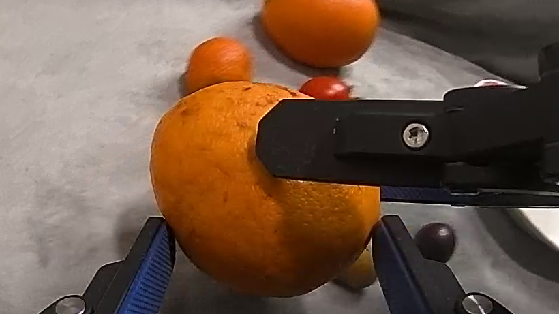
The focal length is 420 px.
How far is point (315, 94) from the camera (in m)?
0.23
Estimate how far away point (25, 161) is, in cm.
15.3
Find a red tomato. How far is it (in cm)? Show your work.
Location: (325, 86)
Opposite edges: (300, 88), (350, 88)
Apparent size = 350 − 300 = 50 px
Real size ≈ 2.9 cm
Depth = focal length × real size / apparent size = 420 × 2.9 / 50 = 24.4 cm
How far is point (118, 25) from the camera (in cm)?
23.2
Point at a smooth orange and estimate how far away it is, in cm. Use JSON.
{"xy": [268, 236], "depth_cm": 10.1}
